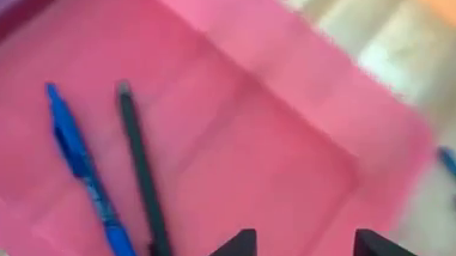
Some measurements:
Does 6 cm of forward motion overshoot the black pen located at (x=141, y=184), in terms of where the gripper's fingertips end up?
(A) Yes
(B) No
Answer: B
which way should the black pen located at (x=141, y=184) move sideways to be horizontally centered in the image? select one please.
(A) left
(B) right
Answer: B
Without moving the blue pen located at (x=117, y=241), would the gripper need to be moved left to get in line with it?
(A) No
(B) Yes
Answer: B
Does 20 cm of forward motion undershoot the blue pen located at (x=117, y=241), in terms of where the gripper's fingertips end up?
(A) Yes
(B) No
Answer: B
